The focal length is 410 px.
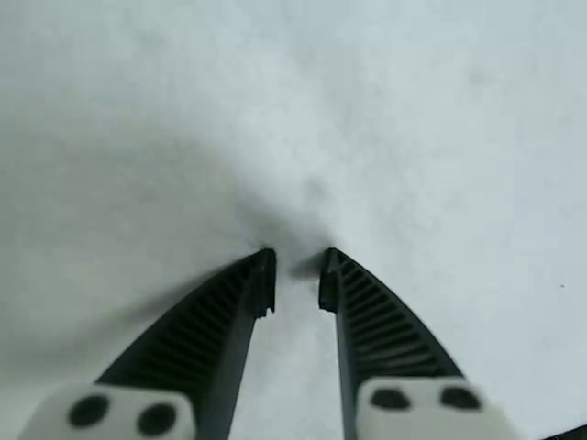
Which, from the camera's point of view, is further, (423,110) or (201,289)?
(423,110)

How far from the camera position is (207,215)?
13.5cm

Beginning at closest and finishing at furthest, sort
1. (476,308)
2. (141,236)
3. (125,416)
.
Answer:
(125,416)
(141,236)
(476,308)

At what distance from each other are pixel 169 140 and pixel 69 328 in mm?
72

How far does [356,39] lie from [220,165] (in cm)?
5.7

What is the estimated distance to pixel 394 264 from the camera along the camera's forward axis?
161 mm

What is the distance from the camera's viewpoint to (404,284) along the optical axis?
167 mm

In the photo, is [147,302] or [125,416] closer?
[125,416]

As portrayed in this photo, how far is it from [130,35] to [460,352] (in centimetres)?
17.9

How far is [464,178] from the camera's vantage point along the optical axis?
155 millimetres

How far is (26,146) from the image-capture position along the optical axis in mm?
117

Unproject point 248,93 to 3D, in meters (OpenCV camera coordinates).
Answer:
(-0.017, -0.038, 0.125)

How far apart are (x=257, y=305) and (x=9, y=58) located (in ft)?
0.312

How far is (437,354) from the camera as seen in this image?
92 mm

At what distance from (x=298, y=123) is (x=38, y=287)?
0.097 m

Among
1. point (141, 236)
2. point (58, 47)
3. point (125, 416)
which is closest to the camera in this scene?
point (125, 416)

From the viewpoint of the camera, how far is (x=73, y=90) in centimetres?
11.4

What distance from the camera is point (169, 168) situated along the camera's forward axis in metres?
0.127

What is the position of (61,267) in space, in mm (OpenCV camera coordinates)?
(-76, 15, 130)

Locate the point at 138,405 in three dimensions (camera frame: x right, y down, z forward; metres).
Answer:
(-0.030, 0.033, 0.075)

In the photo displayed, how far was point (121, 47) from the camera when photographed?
0.372 ft

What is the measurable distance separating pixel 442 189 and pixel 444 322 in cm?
6.2

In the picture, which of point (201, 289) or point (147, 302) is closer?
point (201, 289)
